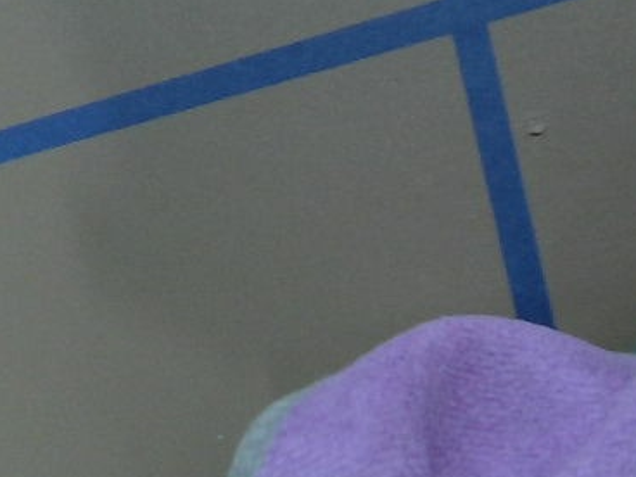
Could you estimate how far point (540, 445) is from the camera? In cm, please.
Maybe 17.9 cm.
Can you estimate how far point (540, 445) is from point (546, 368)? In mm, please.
About 18 mm apart.
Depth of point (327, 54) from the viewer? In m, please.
Its depth is about 0.231 m.
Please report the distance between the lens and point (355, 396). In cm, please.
The camera is 17.7 cm from point (355, 396).
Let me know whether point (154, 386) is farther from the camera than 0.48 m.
No.
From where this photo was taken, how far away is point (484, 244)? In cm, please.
22.5 cm or so.
